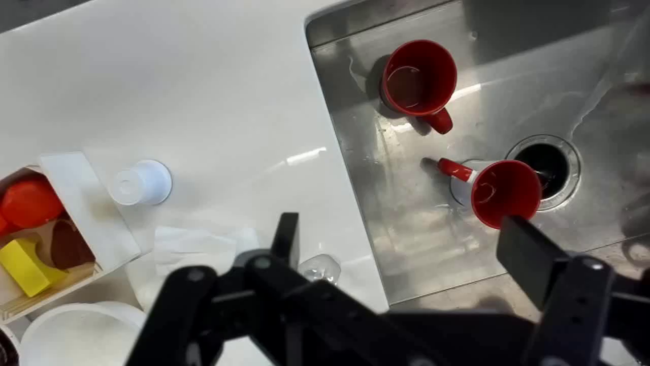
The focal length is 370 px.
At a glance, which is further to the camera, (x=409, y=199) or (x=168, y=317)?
(x=409, y=199)

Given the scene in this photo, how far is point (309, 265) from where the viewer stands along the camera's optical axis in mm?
416

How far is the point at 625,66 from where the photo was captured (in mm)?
1055

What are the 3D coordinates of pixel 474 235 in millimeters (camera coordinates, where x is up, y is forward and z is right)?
(-154, 1128, 445)

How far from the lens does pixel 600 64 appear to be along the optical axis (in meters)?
1.06

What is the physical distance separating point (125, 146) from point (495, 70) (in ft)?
3.33

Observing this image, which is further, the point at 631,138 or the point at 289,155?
the point at 631,138

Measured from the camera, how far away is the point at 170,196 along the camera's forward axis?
41.9cm

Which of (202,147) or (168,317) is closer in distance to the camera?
(168,317)

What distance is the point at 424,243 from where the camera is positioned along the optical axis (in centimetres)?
113.1

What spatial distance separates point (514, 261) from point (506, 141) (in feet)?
3.53

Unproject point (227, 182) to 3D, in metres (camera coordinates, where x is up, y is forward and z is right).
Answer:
(0.003, 0.414, -0.110)

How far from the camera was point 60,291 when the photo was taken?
0.38 m

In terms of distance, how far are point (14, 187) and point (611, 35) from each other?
1364 millimetres

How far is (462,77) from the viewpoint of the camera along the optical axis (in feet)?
3.55

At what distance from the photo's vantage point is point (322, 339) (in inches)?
3.32

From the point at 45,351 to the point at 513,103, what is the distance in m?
1.17
